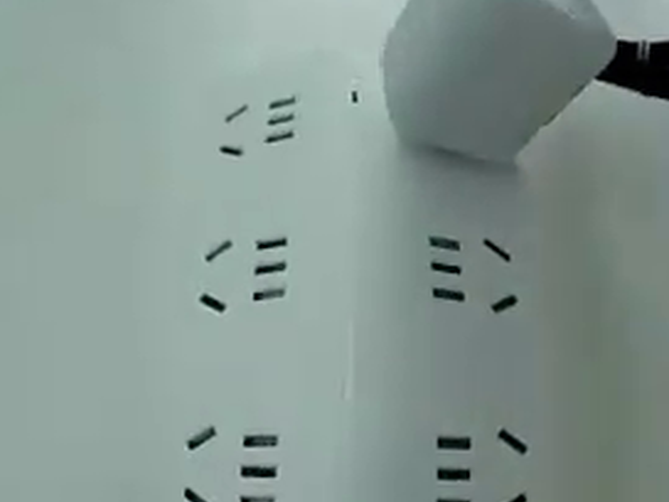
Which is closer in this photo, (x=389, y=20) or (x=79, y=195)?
(x=79, y=195)

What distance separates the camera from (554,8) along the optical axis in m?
0.084

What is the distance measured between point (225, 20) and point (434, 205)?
0.127 metres

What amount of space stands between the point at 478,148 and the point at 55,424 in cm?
12.6

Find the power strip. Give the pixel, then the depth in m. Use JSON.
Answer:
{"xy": [338, 471], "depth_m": 0.088}

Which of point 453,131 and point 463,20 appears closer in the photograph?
point 463,20

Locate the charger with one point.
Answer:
[493,40]

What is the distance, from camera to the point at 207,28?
18.7 cm

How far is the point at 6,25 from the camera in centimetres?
23.4

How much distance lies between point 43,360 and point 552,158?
160 mm

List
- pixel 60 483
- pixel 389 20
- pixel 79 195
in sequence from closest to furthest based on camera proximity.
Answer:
pixel 60 483 → pixel 79 195 → pixel 389 20

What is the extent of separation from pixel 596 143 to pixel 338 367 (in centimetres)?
11.8

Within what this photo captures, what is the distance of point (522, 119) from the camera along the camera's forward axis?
11.1 cm

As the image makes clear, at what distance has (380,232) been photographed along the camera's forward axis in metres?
0.108

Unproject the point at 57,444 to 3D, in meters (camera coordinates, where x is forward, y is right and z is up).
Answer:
(0.114, -0.072, -0.048)

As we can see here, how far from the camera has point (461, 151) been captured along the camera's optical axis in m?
0.119

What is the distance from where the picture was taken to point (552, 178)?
146mm

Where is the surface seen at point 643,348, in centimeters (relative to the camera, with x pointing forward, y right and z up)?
(12.2, 8.5, -2.2)

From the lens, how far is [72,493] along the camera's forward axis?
108 millimetres
